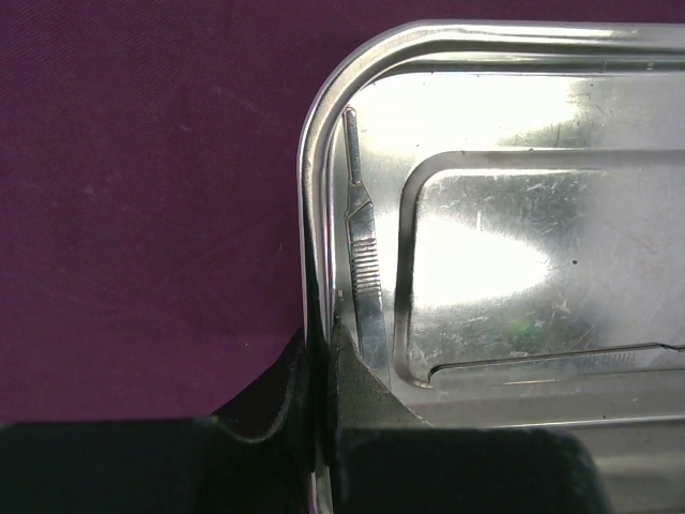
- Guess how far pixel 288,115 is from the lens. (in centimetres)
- About 12.5 cm
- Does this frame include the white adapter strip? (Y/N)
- N
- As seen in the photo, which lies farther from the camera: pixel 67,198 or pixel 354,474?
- Pixel 67,198
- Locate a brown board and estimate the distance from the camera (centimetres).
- Not in frame
